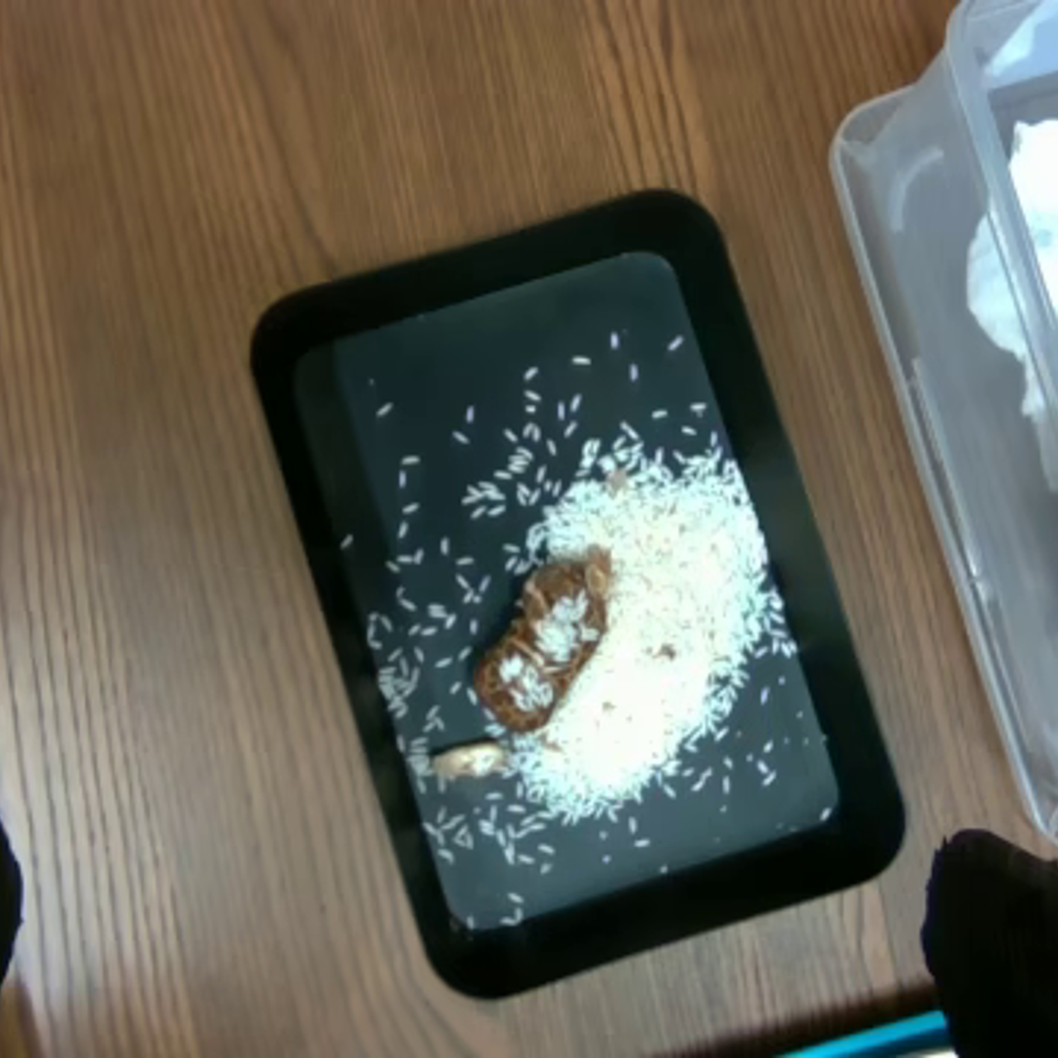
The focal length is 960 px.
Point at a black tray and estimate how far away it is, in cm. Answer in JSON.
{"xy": [398, 348], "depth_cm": 39.6}
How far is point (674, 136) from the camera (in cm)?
40.6
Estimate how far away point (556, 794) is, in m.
0.387
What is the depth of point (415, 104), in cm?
40.5
